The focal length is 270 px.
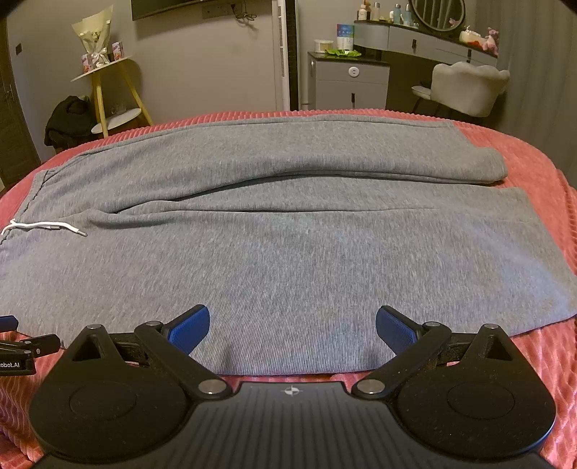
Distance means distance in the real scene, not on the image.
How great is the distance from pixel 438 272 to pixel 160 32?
2.098 m

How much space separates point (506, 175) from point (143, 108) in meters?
2.095

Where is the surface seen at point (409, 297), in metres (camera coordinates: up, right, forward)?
(-0.045, 0.103, 0.216)

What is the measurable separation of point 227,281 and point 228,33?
6.176ft

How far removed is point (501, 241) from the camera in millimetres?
261

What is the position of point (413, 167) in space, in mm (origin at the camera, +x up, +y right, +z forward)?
(111, 173, 344)

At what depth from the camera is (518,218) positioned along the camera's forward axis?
11.61 inches

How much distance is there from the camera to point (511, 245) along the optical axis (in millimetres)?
255

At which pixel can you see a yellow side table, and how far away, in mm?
[100,99], 1179 mm

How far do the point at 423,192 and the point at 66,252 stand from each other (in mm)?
497

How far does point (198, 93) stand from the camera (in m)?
1.650

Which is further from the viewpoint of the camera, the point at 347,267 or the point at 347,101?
the point at 347,101

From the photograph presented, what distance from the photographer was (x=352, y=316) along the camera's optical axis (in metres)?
0.207

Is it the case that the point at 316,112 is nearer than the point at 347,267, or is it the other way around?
the point at 347,267

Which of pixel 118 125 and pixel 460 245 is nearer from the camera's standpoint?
pixel 460 245

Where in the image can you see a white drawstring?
(43,226)

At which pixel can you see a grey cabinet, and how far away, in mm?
(349, 82), 1262 mm

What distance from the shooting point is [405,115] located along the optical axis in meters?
0.572

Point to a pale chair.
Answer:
(465, 86)

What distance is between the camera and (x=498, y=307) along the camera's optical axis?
0.656ft

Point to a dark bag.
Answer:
[67,119]

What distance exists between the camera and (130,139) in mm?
453
